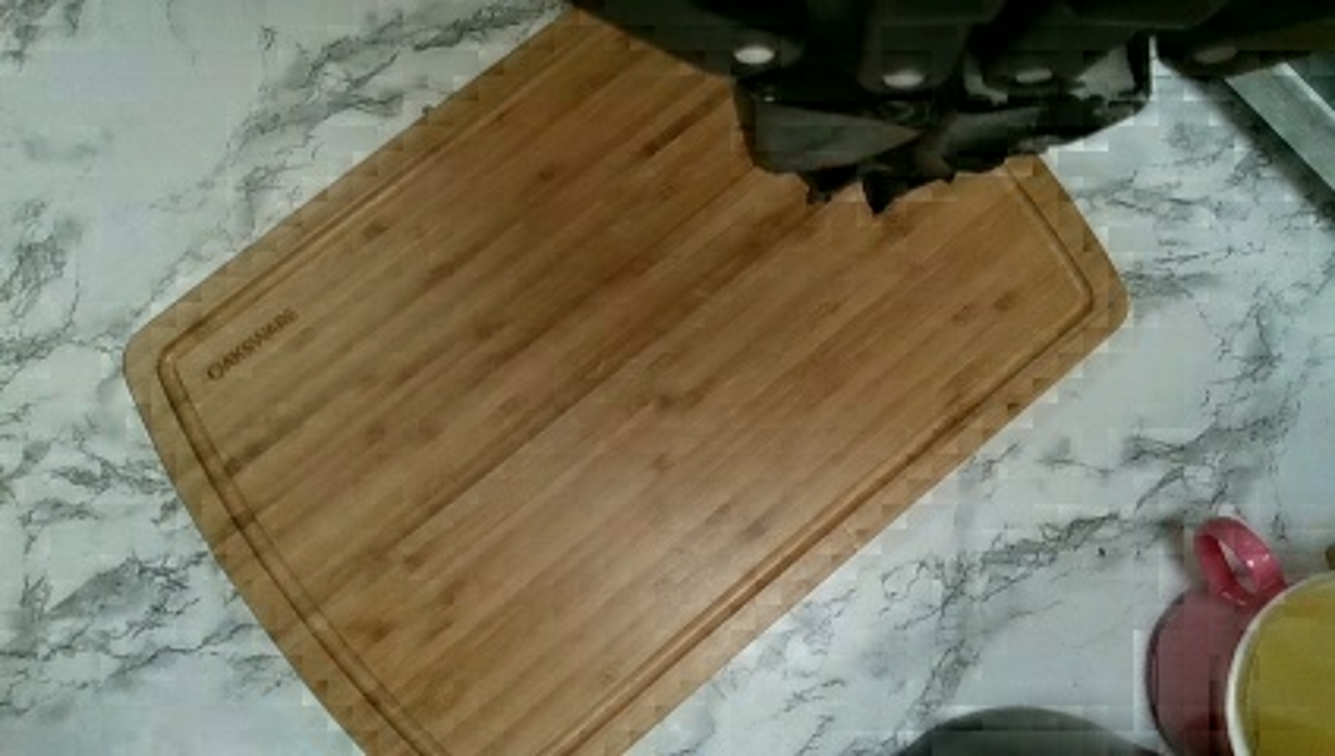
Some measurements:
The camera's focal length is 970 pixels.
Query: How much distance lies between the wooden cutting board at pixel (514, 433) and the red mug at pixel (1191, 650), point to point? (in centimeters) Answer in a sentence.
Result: A string stretched from the wooden cutting board at pixel (514, 433) to the red mug at pixel (1191, 650) would measure 31.9 centimetres.
